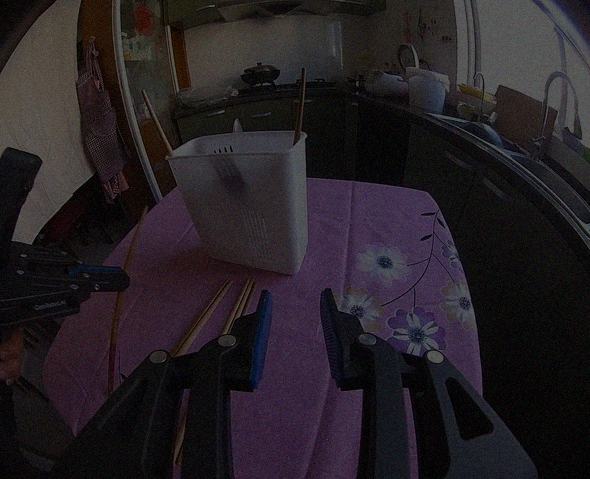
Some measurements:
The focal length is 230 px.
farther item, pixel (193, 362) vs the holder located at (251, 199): the holder located at (251, 199)
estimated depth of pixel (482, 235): 0.499 m
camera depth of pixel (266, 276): 0.282 m
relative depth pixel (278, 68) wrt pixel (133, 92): 0.796 m
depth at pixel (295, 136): 0.200 m
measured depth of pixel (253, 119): 1.490 m
